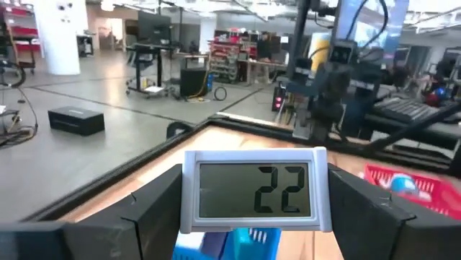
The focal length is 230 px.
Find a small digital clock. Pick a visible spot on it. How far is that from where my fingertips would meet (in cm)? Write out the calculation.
Where the fingertips would meet: at (254, 173), depth ≈ 11.0 cm
Small digital clock: at (252, 188), depth ≈ 9.4 cm
Forward = object depth - fingertip depth = 9.4 - 11.0 = -1.6 cm
Right of the fingertips ≈ -0.2 cm
Down from the fingertips ≈ 0.4 cm
Distance = √(forward² + right² + down²) = √((-1.6)² + (-0.2)² + 0.4²) = 1.7 cm
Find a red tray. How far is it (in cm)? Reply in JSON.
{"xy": [444, 203], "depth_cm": 44.0}
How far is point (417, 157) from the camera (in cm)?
66.8
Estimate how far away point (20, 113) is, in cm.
284.8
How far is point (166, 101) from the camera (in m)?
4.123
